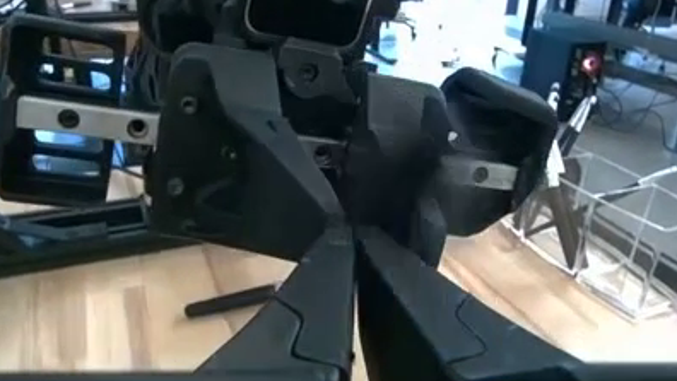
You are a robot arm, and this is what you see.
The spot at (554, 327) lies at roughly 0.423 m from the camera.
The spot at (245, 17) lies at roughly 0.189 m from the camera.
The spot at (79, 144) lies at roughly 0.172 m from the camera.
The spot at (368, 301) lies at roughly 0.092 m from the camera.
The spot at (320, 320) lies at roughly 0.070 m from the camera.
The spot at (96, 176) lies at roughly 0.177 m from the camera.
